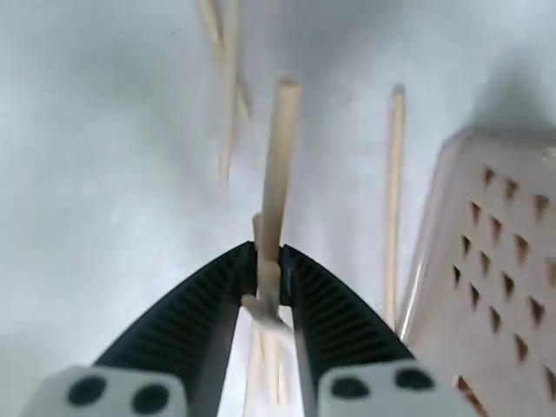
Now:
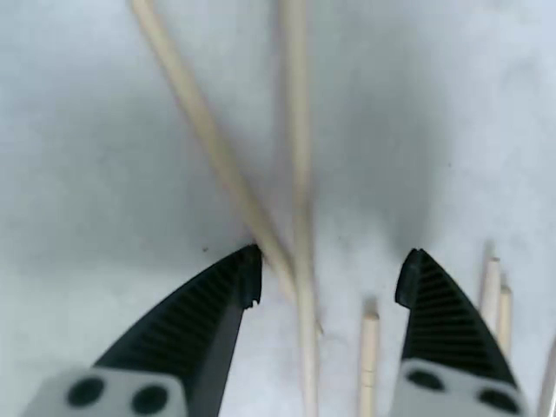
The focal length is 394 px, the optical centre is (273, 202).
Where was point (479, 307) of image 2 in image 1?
[389, 133]
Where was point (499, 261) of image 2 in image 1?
[407, 94]
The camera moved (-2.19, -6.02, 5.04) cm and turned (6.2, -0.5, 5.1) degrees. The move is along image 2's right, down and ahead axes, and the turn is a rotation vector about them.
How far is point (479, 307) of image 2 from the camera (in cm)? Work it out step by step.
Match in image 1: (389, 133)
Lens distortion: small
Without the rotation = (389, 133) rotated by (-6.2, 0.5, -5.1) degrees = (386, 166)
Disparity in y = 166 - 307 = -141 px
Pixels from centre = 166 - 202 = -36 px
Depth = (focal length * move down - pixels from centre * move ahead) / disparity = (394 * (-6.02) - (-36) * 5.04) / (-141) = (-2371.88 - (-181.44)) / (-141) = -2190.44 / (-141) = 15.5 cm
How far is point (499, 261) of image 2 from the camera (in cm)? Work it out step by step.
Match in image 1: (407, 94)
Lens distortion: small
Without the rotation = (407, 94) rotated by (-6.2, 0.5, -5.1) degrees = (399, 127)
Disparity in y = 127 - 261 = -134 px
Pixels from centre = 127 - 202 = -75 px
Depth = (focal length * move down - pixels from centre * move ahead) / disparity = (394 * (-6.02) - (-75) * 5.04) / (-134) = (-2371.88 - (-378)) / (-134) = -1993.88 / (-134) = 14.9 cm
